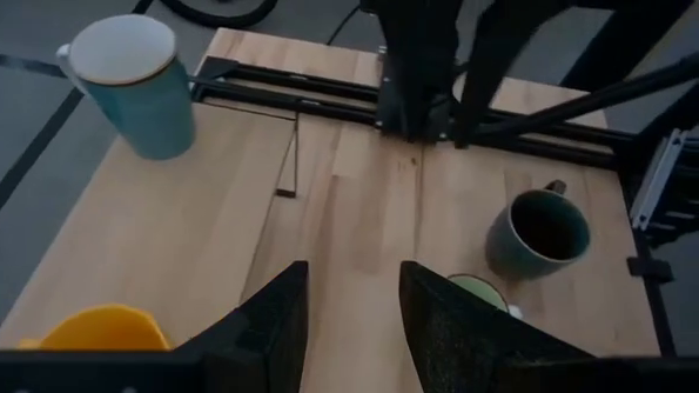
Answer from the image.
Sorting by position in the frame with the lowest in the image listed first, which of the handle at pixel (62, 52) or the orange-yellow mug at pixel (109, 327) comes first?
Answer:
the orange-yellow mug
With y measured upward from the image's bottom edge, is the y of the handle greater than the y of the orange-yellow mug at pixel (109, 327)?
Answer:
yes
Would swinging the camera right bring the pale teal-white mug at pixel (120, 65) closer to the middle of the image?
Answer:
no
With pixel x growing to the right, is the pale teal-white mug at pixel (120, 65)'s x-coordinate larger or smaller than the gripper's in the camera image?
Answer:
smaller
